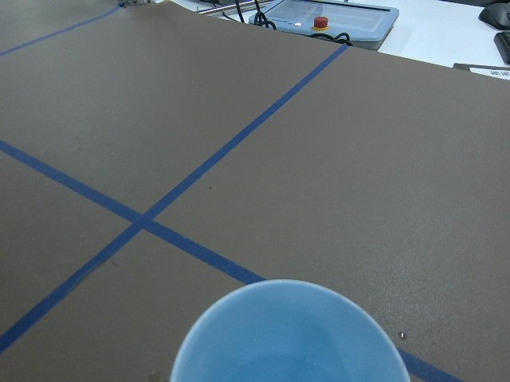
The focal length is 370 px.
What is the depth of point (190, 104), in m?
0.407
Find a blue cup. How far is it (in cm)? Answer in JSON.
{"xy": [282, 330], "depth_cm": 15.7}
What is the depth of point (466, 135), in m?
0.359
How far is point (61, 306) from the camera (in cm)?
22.6
